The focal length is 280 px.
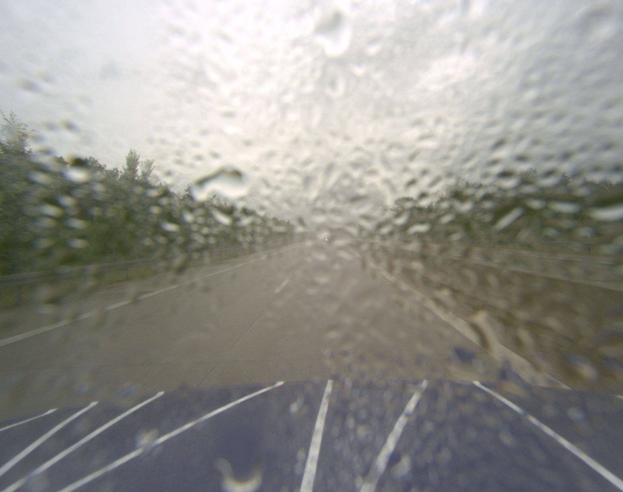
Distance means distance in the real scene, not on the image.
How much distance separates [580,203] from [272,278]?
80.2ft

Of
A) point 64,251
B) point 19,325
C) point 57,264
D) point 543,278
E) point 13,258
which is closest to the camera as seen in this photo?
point 19,325

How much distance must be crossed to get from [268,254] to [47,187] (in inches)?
653

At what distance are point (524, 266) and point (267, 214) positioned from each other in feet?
131

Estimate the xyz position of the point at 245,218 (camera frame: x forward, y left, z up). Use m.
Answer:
(40.64, 9.06, 3.89)

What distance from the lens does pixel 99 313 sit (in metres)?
7.17

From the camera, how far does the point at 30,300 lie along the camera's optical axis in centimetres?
899

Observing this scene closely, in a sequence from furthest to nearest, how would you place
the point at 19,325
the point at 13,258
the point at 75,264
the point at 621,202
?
the point at 75,264
the point at 621,202
the point at 13,258
the point at 19,325

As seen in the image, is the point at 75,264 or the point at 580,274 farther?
the point at 75,264

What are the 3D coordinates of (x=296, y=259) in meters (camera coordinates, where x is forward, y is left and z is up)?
(19.73, 0.96, -0.95)

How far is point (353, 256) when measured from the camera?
67.9ft

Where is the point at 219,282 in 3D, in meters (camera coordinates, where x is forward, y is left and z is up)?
(11.18, 3.47, -1.37)

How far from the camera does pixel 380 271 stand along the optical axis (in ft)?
40.0

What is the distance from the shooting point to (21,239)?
38.6ft

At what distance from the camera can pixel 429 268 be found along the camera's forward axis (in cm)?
915

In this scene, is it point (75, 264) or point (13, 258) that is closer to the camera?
point (13, 258)

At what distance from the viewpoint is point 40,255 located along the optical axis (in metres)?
12.7

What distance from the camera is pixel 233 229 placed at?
3460cm

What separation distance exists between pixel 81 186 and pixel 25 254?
71278mm

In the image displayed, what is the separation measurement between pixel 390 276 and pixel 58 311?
9.82 m

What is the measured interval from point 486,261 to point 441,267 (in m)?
9.76

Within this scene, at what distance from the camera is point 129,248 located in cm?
1631

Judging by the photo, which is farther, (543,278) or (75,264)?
(75,264)
